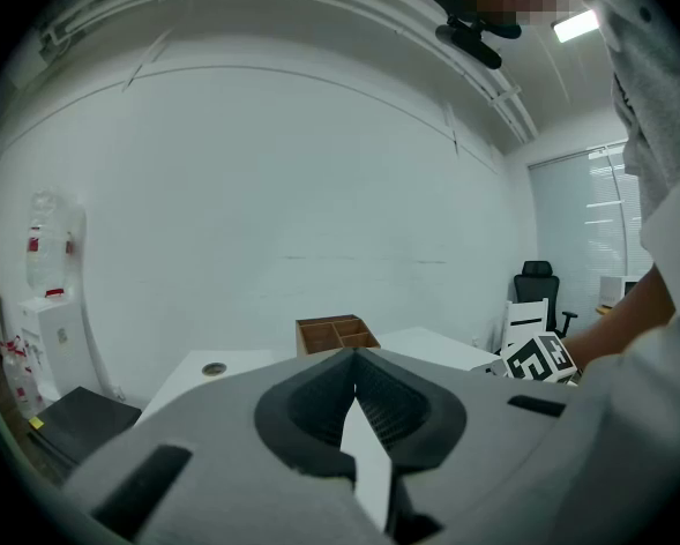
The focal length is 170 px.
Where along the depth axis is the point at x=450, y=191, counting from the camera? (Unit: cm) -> 108.6 centimeters.
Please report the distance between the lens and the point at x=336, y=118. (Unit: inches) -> 30.2 inches.
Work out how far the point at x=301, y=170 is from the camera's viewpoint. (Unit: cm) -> 72.8 centimeters.
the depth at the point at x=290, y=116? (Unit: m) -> 0.686 meters.
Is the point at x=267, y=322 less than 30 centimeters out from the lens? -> Nope.
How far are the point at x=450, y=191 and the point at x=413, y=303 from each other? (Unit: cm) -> 90.0 centimeters.
